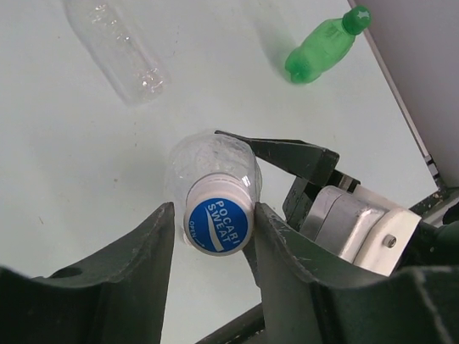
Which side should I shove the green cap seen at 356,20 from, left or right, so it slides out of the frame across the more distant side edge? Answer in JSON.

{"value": "right"}

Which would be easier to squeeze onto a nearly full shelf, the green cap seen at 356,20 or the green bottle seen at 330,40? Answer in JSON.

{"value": "the green cap"}

